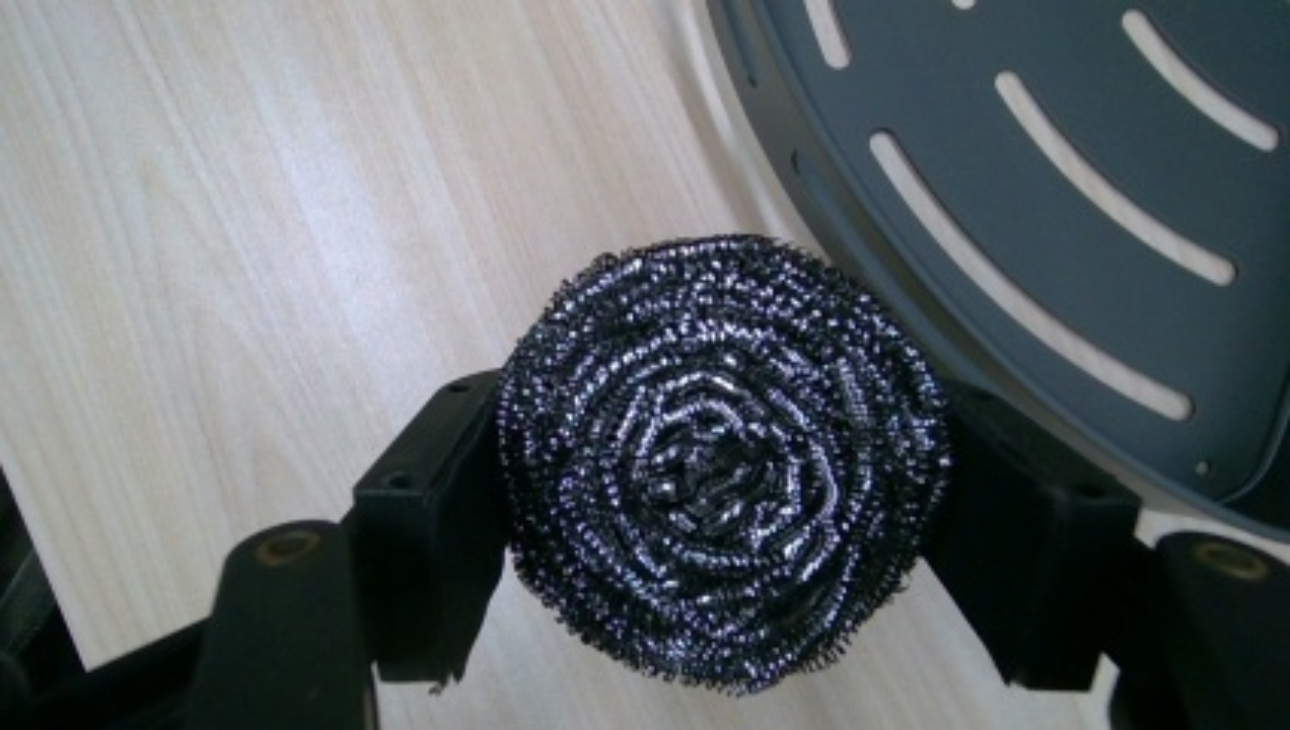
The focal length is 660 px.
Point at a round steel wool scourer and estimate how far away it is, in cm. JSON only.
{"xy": [722, 403], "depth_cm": 7.8}
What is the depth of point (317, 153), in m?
0.188
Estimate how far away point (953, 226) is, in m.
0.187
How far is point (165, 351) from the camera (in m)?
0.186
